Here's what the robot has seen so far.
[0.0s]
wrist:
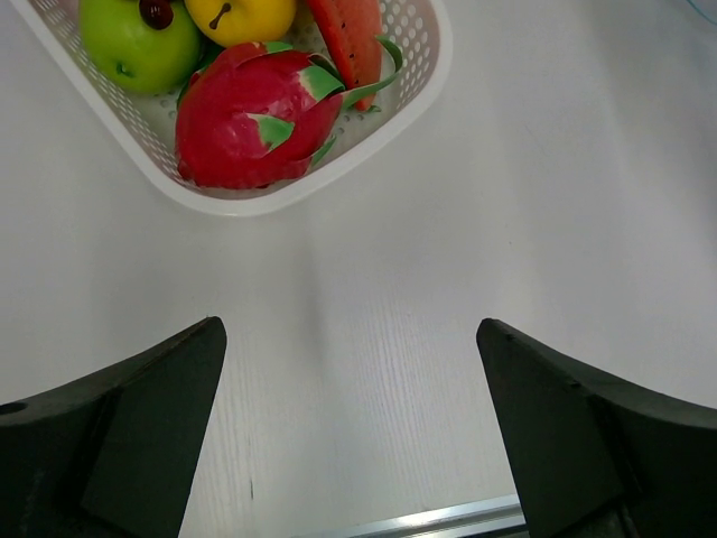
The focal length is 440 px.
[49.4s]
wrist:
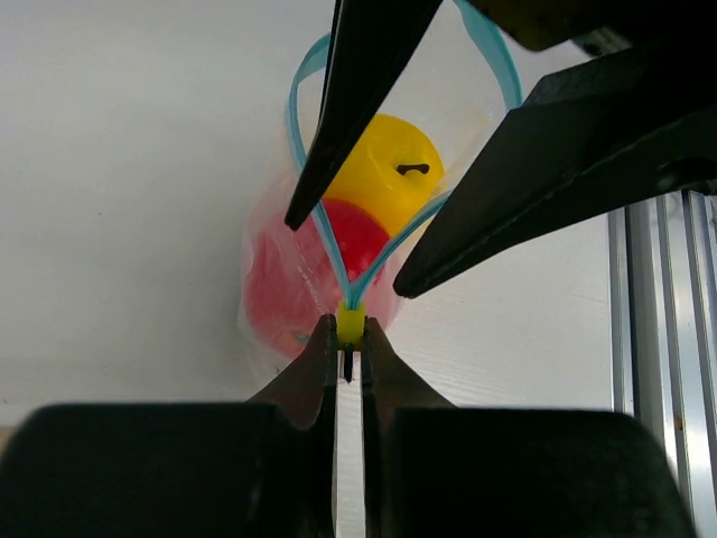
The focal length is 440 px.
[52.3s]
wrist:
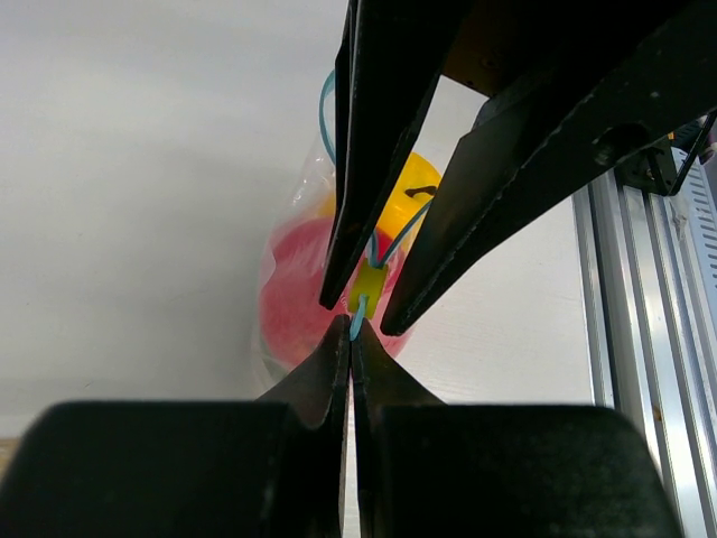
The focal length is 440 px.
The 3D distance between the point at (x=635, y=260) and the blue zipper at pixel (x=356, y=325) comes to 37.6cm.
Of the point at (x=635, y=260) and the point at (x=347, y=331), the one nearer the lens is the point at (x=347, y=331).
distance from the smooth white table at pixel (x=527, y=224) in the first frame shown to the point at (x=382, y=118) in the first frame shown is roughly 16.0cm
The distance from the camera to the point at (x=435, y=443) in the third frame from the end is 36.2cm.
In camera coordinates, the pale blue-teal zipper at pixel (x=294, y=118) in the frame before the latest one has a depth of 34.4cm.
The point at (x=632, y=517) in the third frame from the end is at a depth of 7.1cm.
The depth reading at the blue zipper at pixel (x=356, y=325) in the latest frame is 13.1cm.
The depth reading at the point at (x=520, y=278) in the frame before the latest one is 34.7cm.
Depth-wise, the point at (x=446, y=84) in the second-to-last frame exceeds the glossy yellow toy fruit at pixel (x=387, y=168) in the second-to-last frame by 16.7cm.
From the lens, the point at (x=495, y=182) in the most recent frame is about 9.6cm away.
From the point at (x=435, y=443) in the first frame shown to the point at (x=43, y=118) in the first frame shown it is 41.4cm.
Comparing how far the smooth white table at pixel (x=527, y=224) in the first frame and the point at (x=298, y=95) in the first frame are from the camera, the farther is the smooth white table at pixel (x=527, y=224) in the first frame.
